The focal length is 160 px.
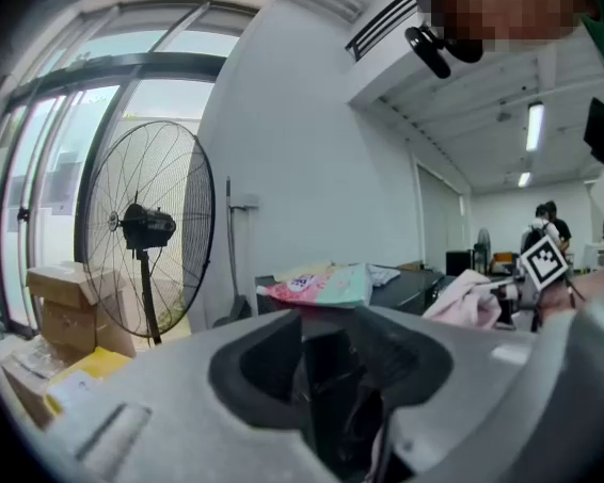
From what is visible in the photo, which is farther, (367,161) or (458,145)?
(458,145)

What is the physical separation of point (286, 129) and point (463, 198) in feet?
17.826

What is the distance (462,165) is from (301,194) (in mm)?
4079

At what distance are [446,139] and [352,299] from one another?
3.235 meters

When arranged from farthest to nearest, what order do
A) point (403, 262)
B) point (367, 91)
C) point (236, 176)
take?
point (403, 262), point (367, 91), point (236, 176)

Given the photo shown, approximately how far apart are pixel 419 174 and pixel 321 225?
2273 millimetres

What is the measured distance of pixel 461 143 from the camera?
167.0cm

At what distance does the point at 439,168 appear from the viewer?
2289 mm

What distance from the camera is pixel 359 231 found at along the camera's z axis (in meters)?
1.289

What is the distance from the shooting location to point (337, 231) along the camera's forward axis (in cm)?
119.5

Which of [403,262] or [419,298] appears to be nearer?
[419,298]

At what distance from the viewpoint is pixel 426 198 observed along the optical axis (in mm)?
2173

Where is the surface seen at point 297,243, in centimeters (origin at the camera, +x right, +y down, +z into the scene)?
(-3.2, 1.4, 106.0)

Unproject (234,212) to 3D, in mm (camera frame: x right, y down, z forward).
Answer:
(-388, -159, 884)

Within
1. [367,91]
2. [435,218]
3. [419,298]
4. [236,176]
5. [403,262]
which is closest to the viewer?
[419,298]

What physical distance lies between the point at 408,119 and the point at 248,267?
2.631 m

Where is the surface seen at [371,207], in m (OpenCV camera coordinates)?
(0.638, -0.311, 1.361)

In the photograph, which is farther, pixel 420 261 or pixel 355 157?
pixel 420 261

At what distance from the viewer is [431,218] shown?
7.406 ft

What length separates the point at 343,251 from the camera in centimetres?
121.6

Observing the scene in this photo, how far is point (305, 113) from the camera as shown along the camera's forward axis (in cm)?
106.5

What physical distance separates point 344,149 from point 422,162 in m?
1.835

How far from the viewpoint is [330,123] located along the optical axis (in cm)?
116.6
